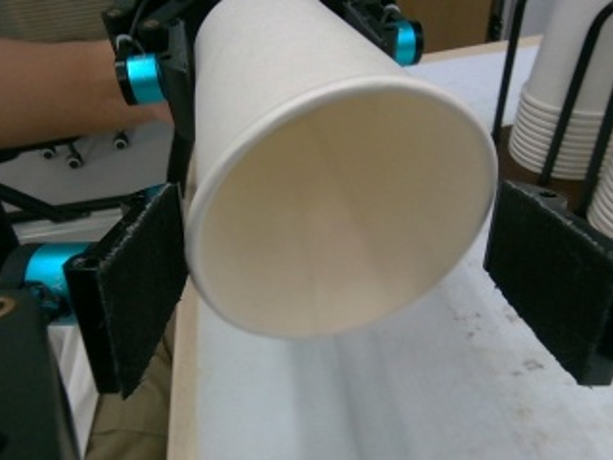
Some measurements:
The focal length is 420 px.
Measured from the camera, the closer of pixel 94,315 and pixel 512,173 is pixel 94,315.
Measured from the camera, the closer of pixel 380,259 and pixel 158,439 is pixel 380,259.
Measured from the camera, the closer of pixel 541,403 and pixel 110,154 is pixel 541,403.
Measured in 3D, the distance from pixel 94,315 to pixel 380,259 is 10 cm.
